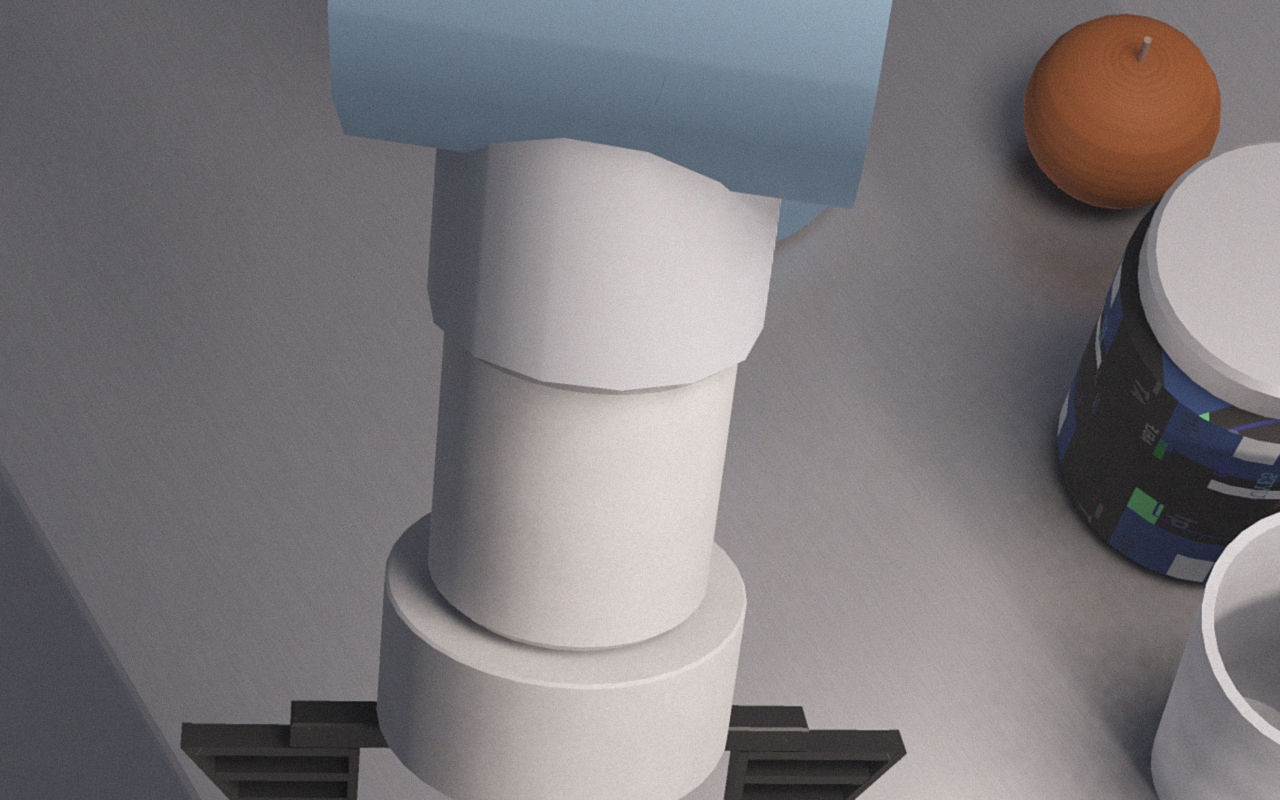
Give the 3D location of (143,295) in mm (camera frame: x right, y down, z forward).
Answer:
(-154, -32, 753)

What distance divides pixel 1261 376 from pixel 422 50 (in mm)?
309

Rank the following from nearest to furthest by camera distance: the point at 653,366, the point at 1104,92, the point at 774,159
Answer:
the point at 774,159, the point at 653,366, the point at 1104,92

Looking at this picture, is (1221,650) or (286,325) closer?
(1221,650)

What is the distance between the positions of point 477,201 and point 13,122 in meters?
0.415

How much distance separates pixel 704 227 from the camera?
0.405 m

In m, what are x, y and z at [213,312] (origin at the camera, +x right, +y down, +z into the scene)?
(-0.132, -0.027, 0.751)

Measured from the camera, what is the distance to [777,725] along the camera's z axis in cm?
49.0

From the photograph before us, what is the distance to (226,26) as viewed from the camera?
801mm

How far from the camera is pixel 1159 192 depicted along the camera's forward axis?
751 mm

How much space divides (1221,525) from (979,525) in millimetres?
77

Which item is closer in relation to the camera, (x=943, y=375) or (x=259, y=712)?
(x=259, y=712)

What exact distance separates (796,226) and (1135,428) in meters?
0.146

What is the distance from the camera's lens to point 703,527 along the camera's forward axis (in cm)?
44.9

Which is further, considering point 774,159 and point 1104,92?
point 1104,92

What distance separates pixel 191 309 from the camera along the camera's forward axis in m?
0.752

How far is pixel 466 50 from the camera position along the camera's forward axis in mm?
380

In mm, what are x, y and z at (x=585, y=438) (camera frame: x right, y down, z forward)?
(-10, 7, 424)

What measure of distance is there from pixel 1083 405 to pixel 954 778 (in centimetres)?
11.3

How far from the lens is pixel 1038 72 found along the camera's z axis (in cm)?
75.5

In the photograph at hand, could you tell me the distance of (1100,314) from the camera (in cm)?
68.5

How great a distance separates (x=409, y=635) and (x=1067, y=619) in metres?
0.311

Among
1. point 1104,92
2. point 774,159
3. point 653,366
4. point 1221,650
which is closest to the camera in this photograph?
point 774,159
